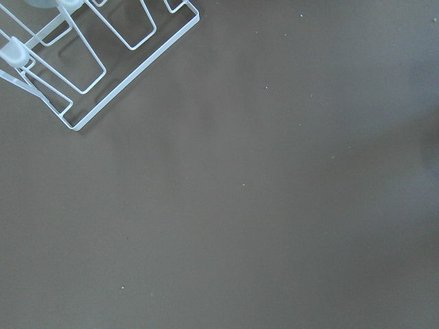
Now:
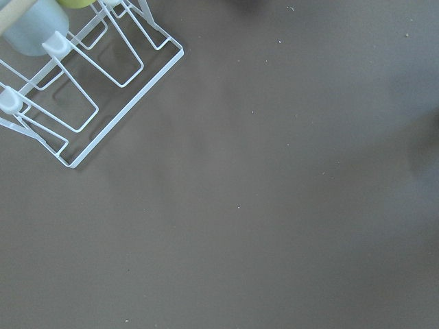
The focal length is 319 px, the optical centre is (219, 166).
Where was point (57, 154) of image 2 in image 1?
[60, 115]
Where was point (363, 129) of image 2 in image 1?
[378, 115]
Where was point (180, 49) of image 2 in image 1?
[196, 14]
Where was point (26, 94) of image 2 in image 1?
[31, 49]
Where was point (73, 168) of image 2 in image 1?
[77, 130]
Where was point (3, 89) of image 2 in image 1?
[7, 40]
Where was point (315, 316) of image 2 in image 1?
[310, 297]
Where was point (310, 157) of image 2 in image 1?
[321, 140]
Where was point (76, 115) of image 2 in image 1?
[82, 76]
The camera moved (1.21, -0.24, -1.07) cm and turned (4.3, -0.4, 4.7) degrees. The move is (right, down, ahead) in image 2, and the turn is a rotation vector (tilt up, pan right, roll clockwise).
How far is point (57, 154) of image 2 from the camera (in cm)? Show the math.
Match in image 1: (60, 115)
Lens distortion: small
With the camera's turn undone = (60, 115) rotated by (-4.3, 0.4, -4.7) degrees = (61, 152)
Parallax in x = 61 - 57 = 4 px, too small to triangulate
Estimated depth: about 43.4 cm
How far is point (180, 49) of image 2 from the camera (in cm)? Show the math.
Match in image 1: (196, 14)
Lens distortion: small
With the camera's turn undone = (196, 14) rotated by (-4.3, 0.4, -4.7) degrees = (188, 45)
Parallax in x = 188 - 180 = 8 px, too small to triangulate
Estimated depth: about 45.1 cm
